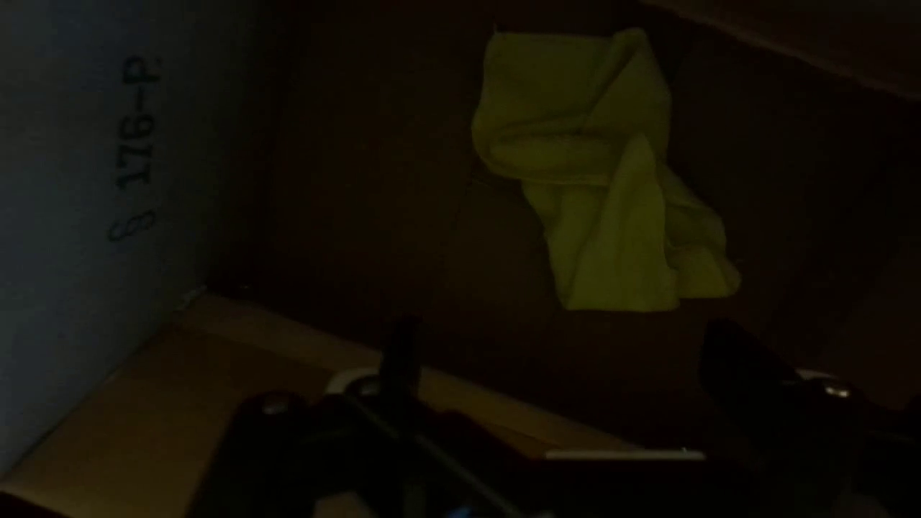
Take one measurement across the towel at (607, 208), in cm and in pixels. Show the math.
Real size ≈ 22.0 cm
Opposite edges: (536, 34), (650, 312)
Size in the image = √((650 - 536)² + (312 - 34)²) = 300 px
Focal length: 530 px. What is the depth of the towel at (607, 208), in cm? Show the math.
Distance = focal length · real size / size in the image = 530 · 22.0 / 300 = 38.9 cm
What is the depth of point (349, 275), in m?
0.482
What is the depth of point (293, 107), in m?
0.432
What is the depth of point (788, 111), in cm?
37.6
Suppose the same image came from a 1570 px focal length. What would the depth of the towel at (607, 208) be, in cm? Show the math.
Distance = focal length · real size / size in the image = 1570 · 22.0 / 300 = 115.1 cm
